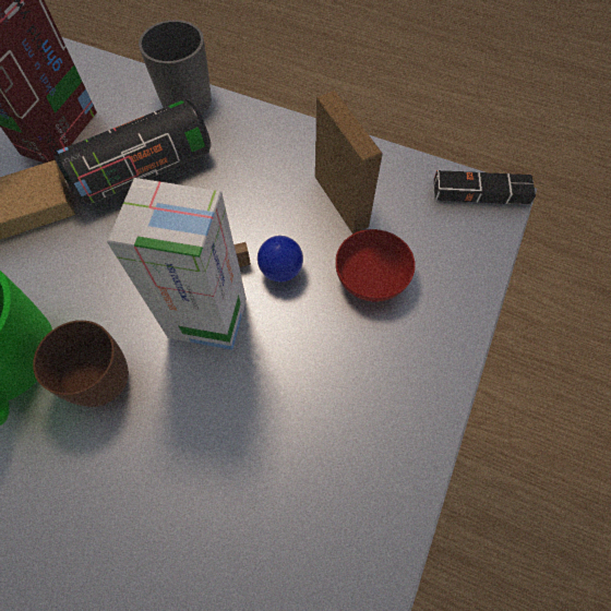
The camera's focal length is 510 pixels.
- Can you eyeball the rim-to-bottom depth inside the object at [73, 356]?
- about 0.040 m
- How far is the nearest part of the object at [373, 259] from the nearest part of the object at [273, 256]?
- about 0.028 m
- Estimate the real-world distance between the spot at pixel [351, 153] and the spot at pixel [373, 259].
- about 0.099 m
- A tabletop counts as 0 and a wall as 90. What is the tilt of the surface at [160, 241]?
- about 0°
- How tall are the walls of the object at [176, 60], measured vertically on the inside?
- about 0.069 m
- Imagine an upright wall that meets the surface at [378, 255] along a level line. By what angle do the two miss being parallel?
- about 90°
